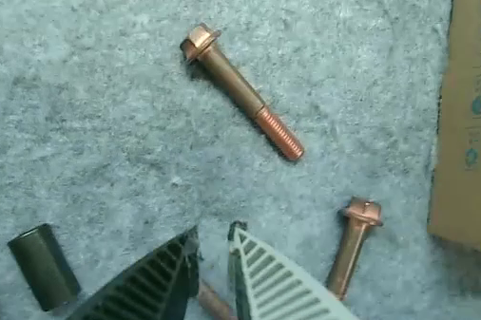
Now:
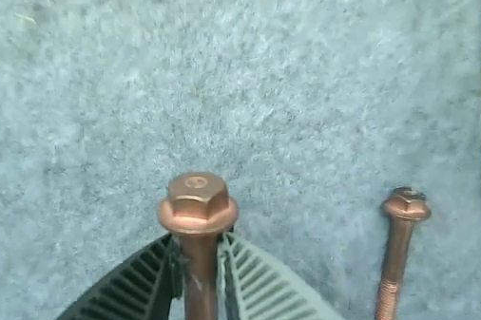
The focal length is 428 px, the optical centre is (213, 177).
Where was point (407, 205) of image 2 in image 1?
[365, 208]
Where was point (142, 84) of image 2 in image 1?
[146, 26]
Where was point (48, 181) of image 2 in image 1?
[12, 95]
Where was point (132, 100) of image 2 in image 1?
[132, 38]
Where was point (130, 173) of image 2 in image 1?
[105, 111]
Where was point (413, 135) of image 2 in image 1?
[376, 149]
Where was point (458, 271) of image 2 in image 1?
[396, 299]
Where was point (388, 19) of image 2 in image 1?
[371, 40]
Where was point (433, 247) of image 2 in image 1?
[377, 267]
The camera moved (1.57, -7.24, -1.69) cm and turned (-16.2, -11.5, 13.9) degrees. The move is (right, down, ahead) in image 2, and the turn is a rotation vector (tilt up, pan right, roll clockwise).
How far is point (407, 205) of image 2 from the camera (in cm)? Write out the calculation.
Match in image 1: (365, 208)
Lens distortion: small
With the camera's turn undone = (365, 208) rotated by (16.2, 11.5, -13.9) degrees = (466, 28)
Disparity in y = 28 - 205 = -177 px
Pixels from centre = 28 - 177 = -149 px
Depth = (focal length · move down - pixels from centre · move ahead) / disparity = (428 · (-7.24) - (-149) · (-1.69)) / (-177) = (-3098.72 - 251.81) / (-177) = -3350.53 / (-177) = 18.9 cm
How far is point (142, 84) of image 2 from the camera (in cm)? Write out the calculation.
Match in image 1: (146, 26)
Lens distortion: small
With the camera's turn undone = (146, 26) rotated by (16.2, 11.5, -13.9) degrees = (174, -110)
Disparity in y = -110 - 84 = -194 px
Pixels from centre = -110 - 177 = -287 px
Depth = (focal length · move down - pixels from centre · move ahead) / disparity = (428 · (-7.24) - (-287) · (-1.69)) / (-194) = (-3098.72 - 485.03) / (-194) = -3583.75 / (-194) = 18.5 cm
